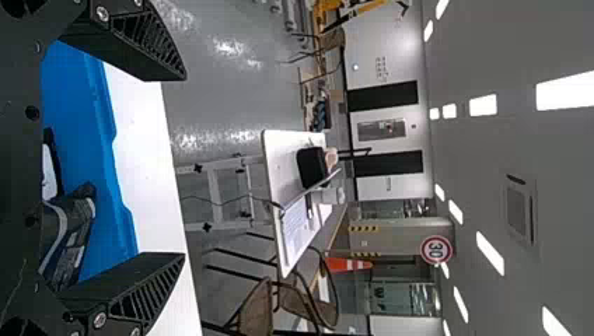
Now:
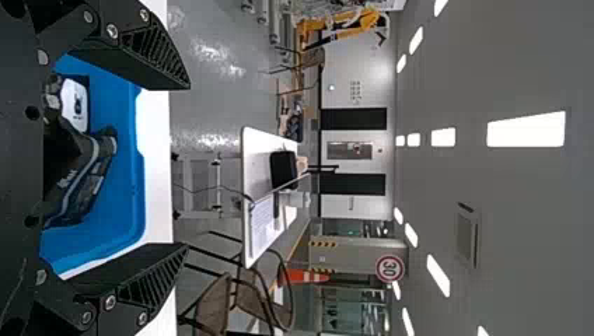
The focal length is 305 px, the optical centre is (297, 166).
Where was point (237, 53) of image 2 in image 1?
[253, 47]
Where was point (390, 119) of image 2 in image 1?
[421, 92]
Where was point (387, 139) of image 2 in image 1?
[420, 113]
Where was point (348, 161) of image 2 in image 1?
[381, 141]
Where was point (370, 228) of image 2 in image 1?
[411, 207]
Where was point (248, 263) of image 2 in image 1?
[285, 271]
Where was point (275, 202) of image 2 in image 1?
[307, 202]
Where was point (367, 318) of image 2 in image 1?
[417, 298]
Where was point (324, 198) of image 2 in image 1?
[360, 181]
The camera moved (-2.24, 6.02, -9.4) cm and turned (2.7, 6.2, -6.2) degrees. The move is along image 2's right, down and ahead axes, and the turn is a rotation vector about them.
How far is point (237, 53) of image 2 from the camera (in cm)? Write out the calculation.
In image 1: (253, 47)
Lens distortion: small
Without the rotation = (253, 47) rotated by (-2.7, -6.2, 6.2) degrees = (232, 55)
Parallax in x = 232 − 237 = -5 px, too small to triangulate
Estimated depth ≈ 318.4 cm
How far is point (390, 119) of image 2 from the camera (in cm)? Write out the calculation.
In image 1: (421, 92)
Lens distortion: small
Without the rotation = (421, 92) rotated by (-2.7, -6.2, 6.2) degrees = (389, 121)
Parallax in y = 121 − 119 = 2 px, too small to triangulate
Estimated depth ≈ 730.9 cm
